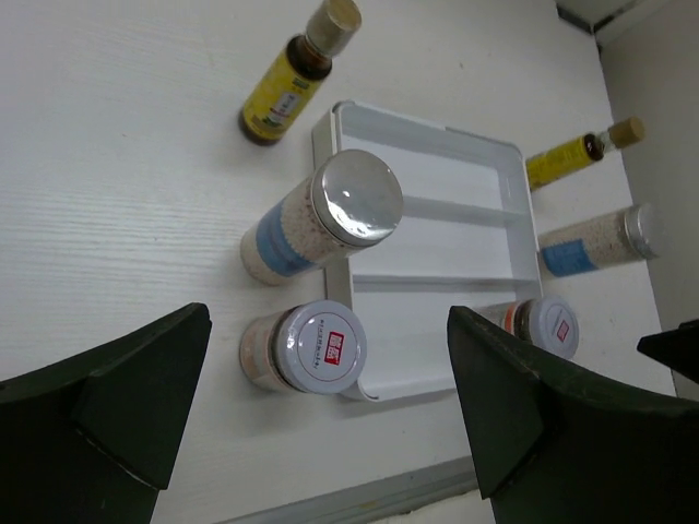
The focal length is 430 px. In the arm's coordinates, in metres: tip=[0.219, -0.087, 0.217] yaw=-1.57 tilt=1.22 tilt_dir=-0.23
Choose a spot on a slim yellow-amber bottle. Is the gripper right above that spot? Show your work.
Slim yellow-amber bottle: pixel (301, 66)
Spot straight below the gripper: (188, 350)
Gap right in the image ≈ 0.034 m
Gap up in the image ≈ 0.191 m
Image right, in the arm's axes = (cos(yaw), sin(yaw)) = (cos(-1.57), sin(-1.57)) = (0.001, -1.000)
Image up, in the arm's axes = (-sin(yaw), cos(yaw)) = (1.000, 0.001)
Move = gap right · image right + gap up · image up = 0.034 · (0.001, -1.000) + 0.191 · (1.000, 0.001) = (0.191, -0.034) m
New position = tip + move = (0.219, -0.087) + (0.191, -0.034) = (0.410, -0.121) m
Distance to move = √(0.191² + (-0.034)²) = 0.194 m
Lined up (within 0.02 m)? 0.194 ≥ 0.02, so no
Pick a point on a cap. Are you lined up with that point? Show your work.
Cap: pixel (355, 190)
Spot straight below the gripper: (188, 350)
Gap right in the image ≈ 0.053 m
Gap up in the image ≈ 0.084 m
Image right, in the arm's axes = (cos(yaw), sin(yaw)) = (cos(-1.57), sin(-1.57)) = (0.001, -1.000)
Image up, in the arm's axes = (-sin(yaw), cos(yaw)) = (1.000, 0.001)
Move = gap right · image right + gap up · image up = 0.053 · (0.001, -1.000) + 0.084 · (1.000, 0.001) = (0.084, -0.053) m
New position = tip + move = (0.219, -0.087) + (0.084, -0.053) = (0.303, -0.140) m
Distance to move = √(0.084² + (-0.053)²) = 0.099 m
Lined up (within 0.02 m)? 0.099 ≥ 0.02, so no
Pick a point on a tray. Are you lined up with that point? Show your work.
Tray: pixel (462, 246)
Spot straight below the gripper: (188, 350)
Gap right in the image ≈ 0.289 m
Gap up in the image ≈ 0.129 m
Image right, in the arm's axes = (cos(yaw), sin(yaw)) = (cos(-1.57), sin(-1.57)) = (0.001, -1.000)
Image up, in the arm's axes = (-sin(yaw), cos(yaw)) = (1.000, 0.001)
Move = gap right · image right + gap up · image up = 0.289 · (0.001, -1.000) + 0.129 · (1.000, 0.001) = (0.129, -0.289) m
New position = tip + move = (0.219, -0.087) + (0.129, -0.289) = (0.348, -0.376) m
Distance to move = √(0.129² + (-0.289)²) = 0.316 m
Lined up (within 0.02 m)? 0.316 ≥ 0.02, so no
